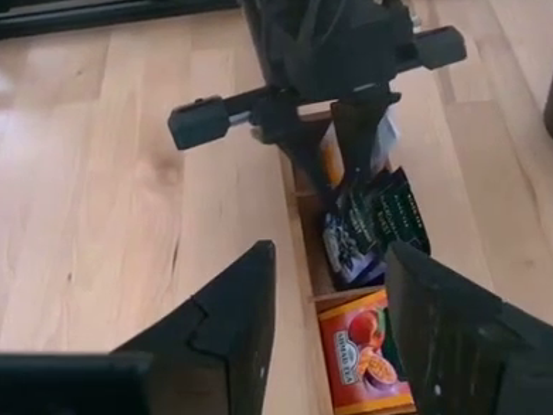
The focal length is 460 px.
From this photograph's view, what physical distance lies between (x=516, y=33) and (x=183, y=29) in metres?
0.346

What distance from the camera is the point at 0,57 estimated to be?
20.43 inches

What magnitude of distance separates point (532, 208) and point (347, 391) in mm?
207

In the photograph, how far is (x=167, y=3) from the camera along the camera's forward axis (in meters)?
0.501

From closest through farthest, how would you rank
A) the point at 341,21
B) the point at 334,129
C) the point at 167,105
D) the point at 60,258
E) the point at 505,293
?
the point at 341,21, the point at 334,129, the point at 505,293, the point at 60,258, the point at 167,105

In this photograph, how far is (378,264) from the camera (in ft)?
1.001

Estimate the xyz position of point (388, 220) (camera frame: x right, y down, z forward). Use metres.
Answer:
(0.075, 0.008, 0.306)

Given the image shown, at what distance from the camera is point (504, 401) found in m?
0.062

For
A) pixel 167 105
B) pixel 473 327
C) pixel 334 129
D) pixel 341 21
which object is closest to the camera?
pixel 473 327

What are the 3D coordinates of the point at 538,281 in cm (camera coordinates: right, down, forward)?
(19.0, 5.3, 32.9)

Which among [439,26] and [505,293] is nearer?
[505,293]

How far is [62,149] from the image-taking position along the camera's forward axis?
1.452ft

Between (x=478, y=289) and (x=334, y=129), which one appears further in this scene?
(x=334, y=129)

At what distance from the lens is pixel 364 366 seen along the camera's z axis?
282mm

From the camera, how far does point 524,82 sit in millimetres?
412

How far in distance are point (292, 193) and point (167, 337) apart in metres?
0.280

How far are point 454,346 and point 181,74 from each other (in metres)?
0.445

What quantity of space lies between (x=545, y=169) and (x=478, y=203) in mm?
65

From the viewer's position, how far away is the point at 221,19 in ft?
1.647

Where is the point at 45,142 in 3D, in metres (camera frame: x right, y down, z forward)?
(-0.225, -0.064, 0.450)

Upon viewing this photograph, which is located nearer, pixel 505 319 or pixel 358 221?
pixel 505 319

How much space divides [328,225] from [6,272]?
0.272m

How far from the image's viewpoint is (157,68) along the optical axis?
478 millimetres
